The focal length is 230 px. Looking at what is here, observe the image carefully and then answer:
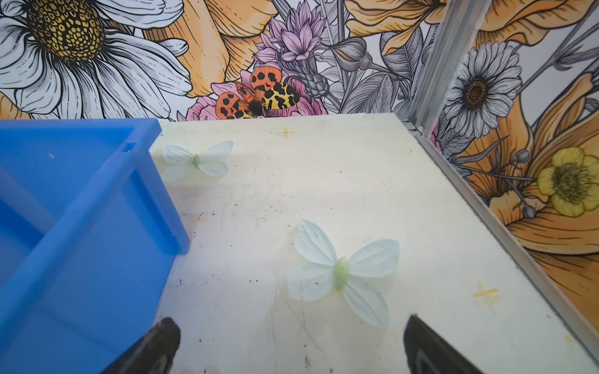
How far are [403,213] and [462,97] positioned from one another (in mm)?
244

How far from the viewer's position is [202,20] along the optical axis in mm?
335

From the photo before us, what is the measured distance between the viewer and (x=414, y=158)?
33.5cm

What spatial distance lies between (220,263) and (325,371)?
0.394 feet

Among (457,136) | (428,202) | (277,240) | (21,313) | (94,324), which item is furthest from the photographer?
(457,136)

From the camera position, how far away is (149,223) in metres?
0.170

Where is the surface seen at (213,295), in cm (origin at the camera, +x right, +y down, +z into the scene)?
(-7.4, 8.7, 19.0)

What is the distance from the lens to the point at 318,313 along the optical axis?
0.183m

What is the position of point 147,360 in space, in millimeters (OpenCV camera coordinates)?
(-49, 52, 69)

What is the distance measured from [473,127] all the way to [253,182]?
0.337 meters

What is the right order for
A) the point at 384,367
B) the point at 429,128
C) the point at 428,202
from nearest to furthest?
the point at 384,367, the point at 428,202, the point at 429,128

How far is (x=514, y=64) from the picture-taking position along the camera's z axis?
0.302m

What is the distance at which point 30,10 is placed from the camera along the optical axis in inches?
11.97

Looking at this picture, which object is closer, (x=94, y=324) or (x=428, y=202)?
(x=94, y=324)

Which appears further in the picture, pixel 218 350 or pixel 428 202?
pixel 428 202

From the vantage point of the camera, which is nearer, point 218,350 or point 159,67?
point 218,350

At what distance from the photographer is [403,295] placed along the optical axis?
19.7cm

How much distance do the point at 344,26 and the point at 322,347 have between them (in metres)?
0.395

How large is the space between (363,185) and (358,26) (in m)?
0.240

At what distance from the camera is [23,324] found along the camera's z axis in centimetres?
7.7

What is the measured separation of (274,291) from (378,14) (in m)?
0.390

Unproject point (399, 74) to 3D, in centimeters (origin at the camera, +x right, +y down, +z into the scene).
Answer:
(17.4, -18.4, 41.9)

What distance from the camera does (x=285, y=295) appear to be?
192 millimetres
